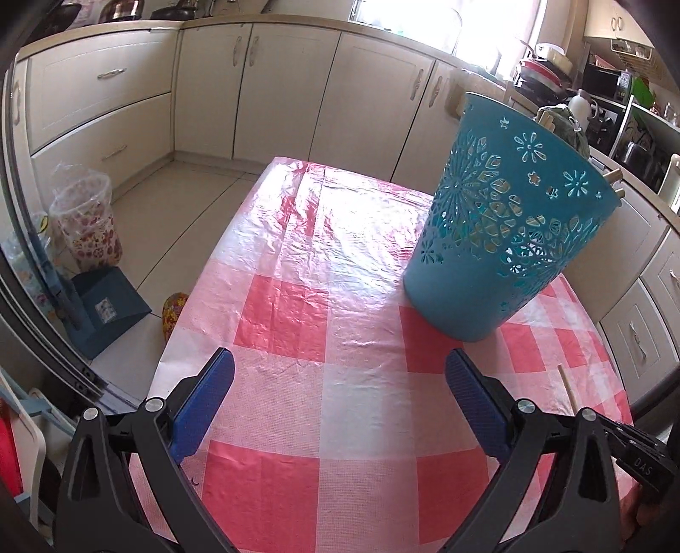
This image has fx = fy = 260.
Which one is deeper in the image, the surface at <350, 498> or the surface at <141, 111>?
surface at <141, 111>
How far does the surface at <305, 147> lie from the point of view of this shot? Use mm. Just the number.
1027
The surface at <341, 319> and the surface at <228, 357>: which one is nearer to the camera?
surface at <228, 357>
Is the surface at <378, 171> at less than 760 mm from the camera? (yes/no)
no
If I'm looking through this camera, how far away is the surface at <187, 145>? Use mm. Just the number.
1036
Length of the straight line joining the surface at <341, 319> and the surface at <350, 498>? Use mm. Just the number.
113
